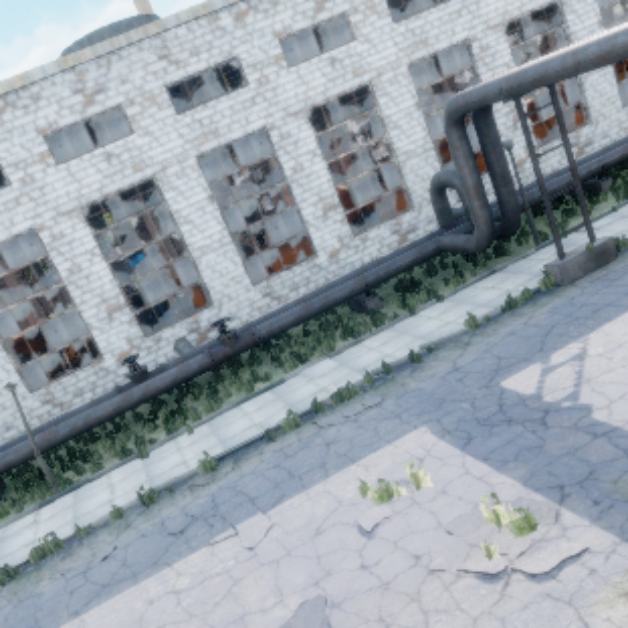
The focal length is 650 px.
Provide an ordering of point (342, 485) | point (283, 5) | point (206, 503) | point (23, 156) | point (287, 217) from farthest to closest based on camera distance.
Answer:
point (287, 217) → point (283, 5) → point (23, 156) → point (206, 503) → point (342, 485)

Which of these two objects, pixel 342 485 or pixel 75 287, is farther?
pixel 75 287

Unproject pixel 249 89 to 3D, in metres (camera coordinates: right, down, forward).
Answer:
(-2.40, -7.98, 23.99)

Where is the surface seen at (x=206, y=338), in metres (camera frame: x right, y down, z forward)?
(-4.12, 0.98, 24.35)

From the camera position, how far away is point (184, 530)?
12427 mm

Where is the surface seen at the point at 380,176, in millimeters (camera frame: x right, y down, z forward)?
(3455, -7197, 35578)

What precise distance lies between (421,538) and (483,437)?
9.00 ft

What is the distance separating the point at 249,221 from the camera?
101ft

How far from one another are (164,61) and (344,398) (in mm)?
14360

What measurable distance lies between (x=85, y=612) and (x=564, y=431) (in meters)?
8.85

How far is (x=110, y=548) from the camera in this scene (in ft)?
41.7

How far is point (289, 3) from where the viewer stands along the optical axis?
24.2 metres

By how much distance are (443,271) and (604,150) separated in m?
8.09

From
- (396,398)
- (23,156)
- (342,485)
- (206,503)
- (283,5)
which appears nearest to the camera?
(342,485)

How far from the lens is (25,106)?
21.5 metres

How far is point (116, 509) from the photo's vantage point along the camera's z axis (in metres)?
14.0

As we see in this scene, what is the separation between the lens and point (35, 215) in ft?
72.0

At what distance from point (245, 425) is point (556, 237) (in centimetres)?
928

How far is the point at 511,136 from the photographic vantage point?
27797mm

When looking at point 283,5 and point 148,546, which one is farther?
point 283,5

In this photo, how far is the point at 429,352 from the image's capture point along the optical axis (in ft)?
53.5

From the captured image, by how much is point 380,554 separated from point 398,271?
13.4 m

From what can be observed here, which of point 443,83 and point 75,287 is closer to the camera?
point 75,287
